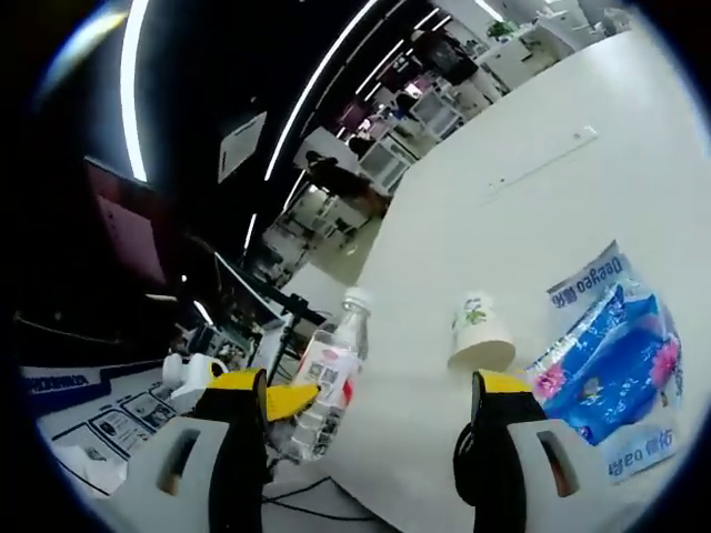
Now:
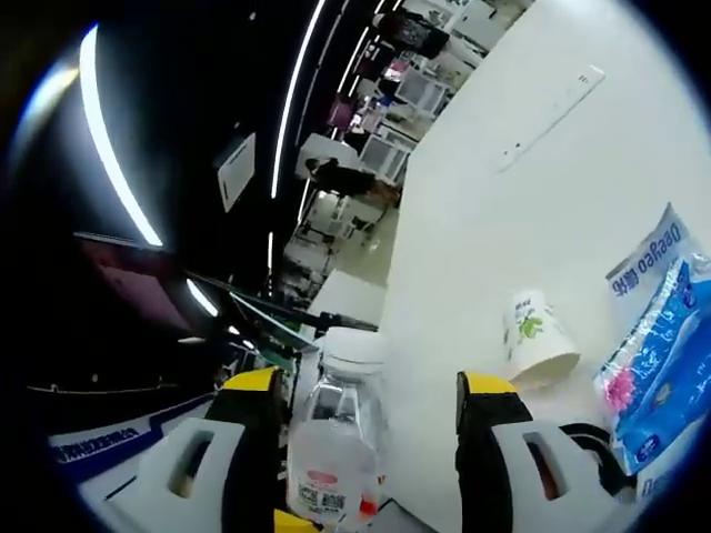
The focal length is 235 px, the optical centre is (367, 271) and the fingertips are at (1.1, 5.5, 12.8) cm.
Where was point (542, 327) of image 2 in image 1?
[486, 318]
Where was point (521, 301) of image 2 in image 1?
[472, 298]
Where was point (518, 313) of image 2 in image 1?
[467, 306]
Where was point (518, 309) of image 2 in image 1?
[467, 303]
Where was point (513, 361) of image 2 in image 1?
[458, 341]
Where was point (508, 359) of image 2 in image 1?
[454, 339]
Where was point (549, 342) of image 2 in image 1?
[490, 330]
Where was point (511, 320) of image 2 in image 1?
[460, 311]
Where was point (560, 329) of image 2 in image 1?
[500, 322]
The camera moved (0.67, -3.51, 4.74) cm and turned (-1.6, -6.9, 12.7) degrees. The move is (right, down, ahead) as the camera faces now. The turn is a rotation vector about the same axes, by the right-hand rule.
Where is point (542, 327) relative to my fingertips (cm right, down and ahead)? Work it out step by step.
Match in image 1: (486, 318)
Lens distortion: too large to triangulate
Depth by eye ≈ 15.3 cm
Right of the camera ≈ 14.8 cm
Down from the camera ≈ 4.7 cm
From the fingertips = (right, down, depth) − fingertips = (14.8, 4.7, 15.3) − (1.1, 5.5, 12.8) = (13.7, -0.8, 2.5) cm
Between the fingers? no
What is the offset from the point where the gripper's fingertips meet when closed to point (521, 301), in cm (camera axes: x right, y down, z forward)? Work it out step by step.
Match in image 1: (472, 298)
Lens distortion: too large to triangulate
Depth by eye ≈ 19.1 cm
Right of the camera ≈ 15.0 cm
Down from the camera ≈ 3.0 cm
From the fingertips = (right, down, depth) − fingertips = (15.0, 3.0, 19.1) − (1.1, 5.5, 12.8) = (13.9, -2.5, 6.3) cm
Between the fingers? no
